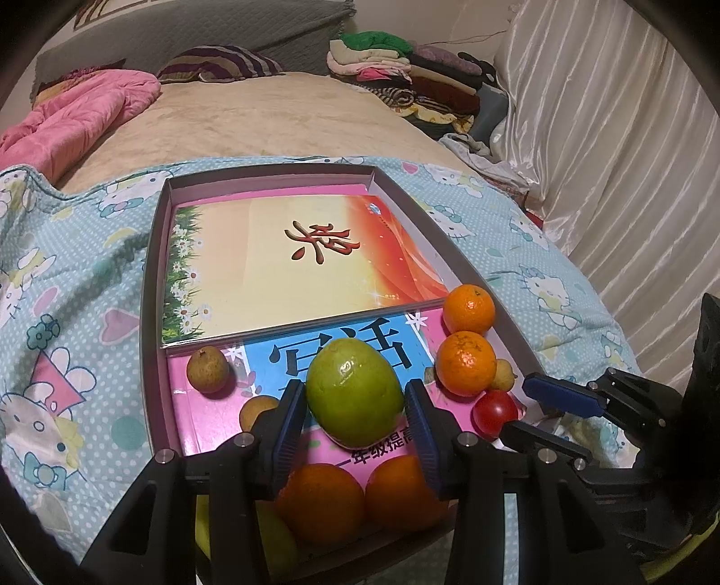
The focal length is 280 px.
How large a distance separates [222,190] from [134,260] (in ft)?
0.347

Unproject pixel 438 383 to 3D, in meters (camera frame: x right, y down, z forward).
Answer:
(0.052, 0.045, 0.171)

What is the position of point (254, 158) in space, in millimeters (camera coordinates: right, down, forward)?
(-132, -200, 296)

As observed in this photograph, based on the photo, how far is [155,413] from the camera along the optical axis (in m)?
0.097

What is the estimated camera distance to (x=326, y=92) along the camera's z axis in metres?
0.736

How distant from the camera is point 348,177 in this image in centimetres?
27.7

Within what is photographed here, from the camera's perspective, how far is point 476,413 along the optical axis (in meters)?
0.153

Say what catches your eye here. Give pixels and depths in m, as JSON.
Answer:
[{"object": "green fruit", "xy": [353, 392], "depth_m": 0.106}, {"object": "shallow box", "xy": [153, 288], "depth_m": 0.137}, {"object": "blue-and-pink book", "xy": [216, 414], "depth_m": 0.125}]

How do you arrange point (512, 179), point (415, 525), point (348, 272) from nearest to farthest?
1. point (415, 525)
2. point (348, 272)
3. point (512, 179)

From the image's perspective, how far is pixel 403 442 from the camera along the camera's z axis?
0.467 ft

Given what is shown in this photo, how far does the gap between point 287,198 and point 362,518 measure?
0.250 metres

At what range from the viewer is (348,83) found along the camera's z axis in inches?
44.28

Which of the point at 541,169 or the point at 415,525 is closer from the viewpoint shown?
the point at 415,525

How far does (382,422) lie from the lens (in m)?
0.110

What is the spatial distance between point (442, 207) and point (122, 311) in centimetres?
35.9

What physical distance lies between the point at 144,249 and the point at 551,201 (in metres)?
1.672

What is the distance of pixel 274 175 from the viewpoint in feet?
0.790

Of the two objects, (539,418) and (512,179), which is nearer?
(539,418)
